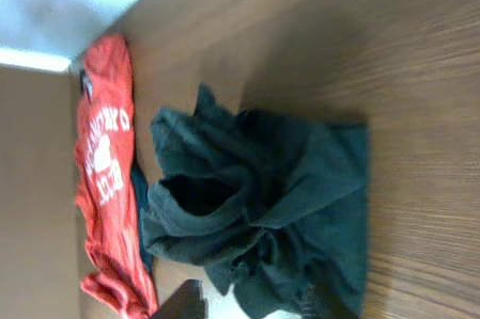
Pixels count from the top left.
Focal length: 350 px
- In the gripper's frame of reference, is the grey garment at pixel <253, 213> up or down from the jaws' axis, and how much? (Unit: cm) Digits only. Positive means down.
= 7.5
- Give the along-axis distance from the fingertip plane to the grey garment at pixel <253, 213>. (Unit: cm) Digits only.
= 16.6
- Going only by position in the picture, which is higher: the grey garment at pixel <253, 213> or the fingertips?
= the grey garment at pixel <253, 213>
